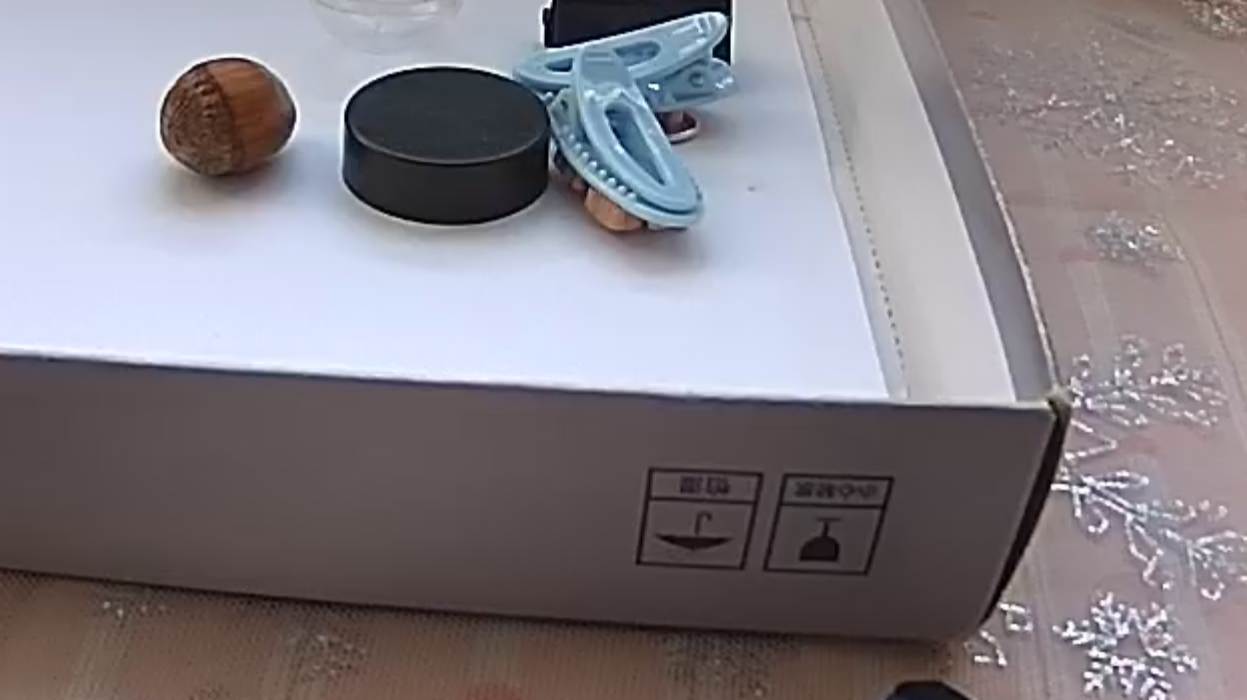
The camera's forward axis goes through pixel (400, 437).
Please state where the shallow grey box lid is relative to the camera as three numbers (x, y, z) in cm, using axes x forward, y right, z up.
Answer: (15.8, -1.9, -1.5)
